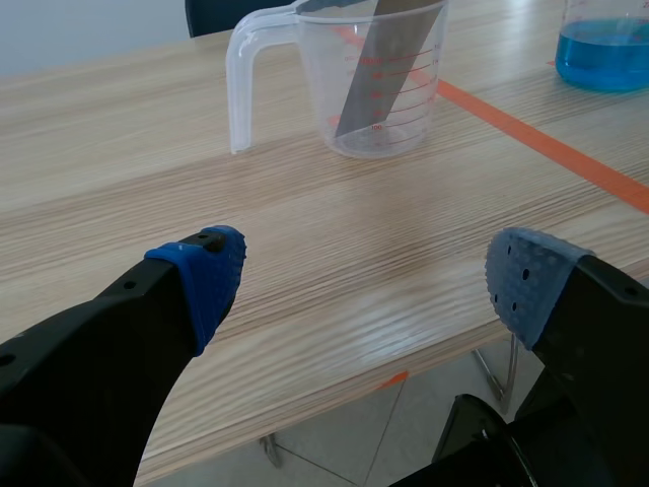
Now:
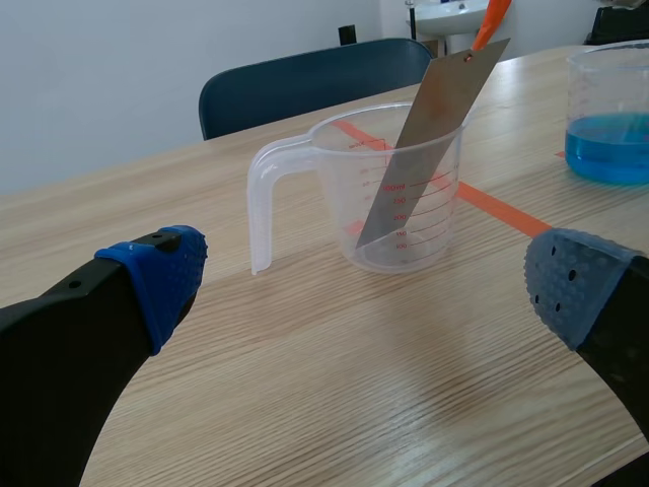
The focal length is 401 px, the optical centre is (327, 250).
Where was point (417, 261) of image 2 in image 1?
[392, 145]
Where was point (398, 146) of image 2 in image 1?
[376, 13]
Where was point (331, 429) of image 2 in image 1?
[295, 279]
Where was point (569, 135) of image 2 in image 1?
[562, 37]
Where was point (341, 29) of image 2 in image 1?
out of view
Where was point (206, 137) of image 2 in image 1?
[192, 34]
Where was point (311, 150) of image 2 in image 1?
[293, 19]
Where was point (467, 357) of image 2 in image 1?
[428, 228]
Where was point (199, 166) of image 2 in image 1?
[184, 62]
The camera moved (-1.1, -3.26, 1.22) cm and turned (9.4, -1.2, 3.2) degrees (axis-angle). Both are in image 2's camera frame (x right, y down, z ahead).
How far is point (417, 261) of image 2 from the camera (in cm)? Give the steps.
In image 1: (392, 145)
Lens distortion: small
Corrected for the turn = (392, 145) rotated by (-9.4, 1.2, -3.2) degrees = (395, 209)
Parallax in y = 209 - 261 = -52 px
Pixels from centre = 209 - 250 = -41 px
Depth = (focal length * move down - pixels from centre * move ahead) / parallax = (401 * (-3.26) - (-41) * 1.22) / (-52) = (-1307.26 - (-50.02)) / (-52) = -1257.24 / (-52) = 24.2 cm
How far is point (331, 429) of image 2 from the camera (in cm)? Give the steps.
In image 1: (295, 279)
Lens distortion: small
Corrected for the turn = (295, 279) rotated by (-9.4, 1.2, -3.2) degrees = (306, 348)
Parallax in y = 348 - 429 = -81 px
Pixels from centre = 348 - 250 = 98 px
Depth = (focal length * move down - pixels from centre * move ahead) / parallax = (401 * (-3.26) - 98 * 1.22) / (-81) = (-1307.26 - 119.56) / (-81) = -1426.82 / (-81) = 17.6 cm
